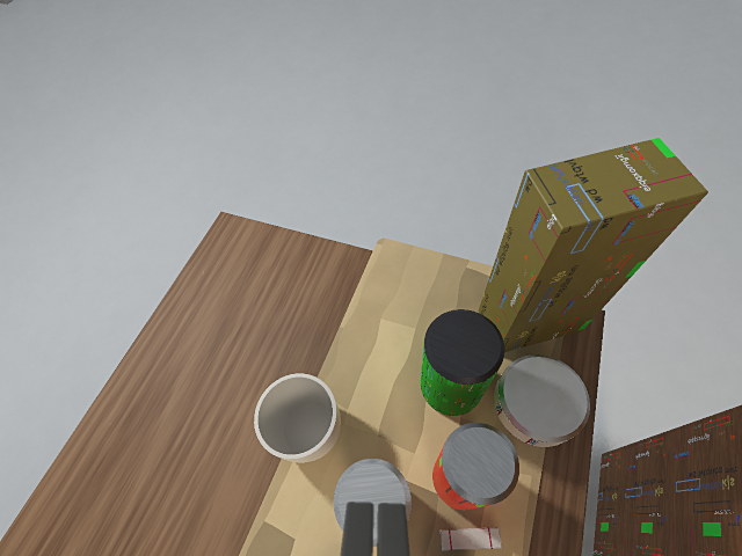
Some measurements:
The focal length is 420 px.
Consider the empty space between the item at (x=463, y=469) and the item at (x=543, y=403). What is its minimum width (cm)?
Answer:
Approximately 4.0 centimeters
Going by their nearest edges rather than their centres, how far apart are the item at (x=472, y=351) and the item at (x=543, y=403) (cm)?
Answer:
Approximately 1.1 centimeters
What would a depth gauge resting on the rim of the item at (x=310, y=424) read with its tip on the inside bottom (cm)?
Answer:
Approximately 6.7 centimeters
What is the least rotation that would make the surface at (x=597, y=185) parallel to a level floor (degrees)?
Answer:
Approximately 0 deg
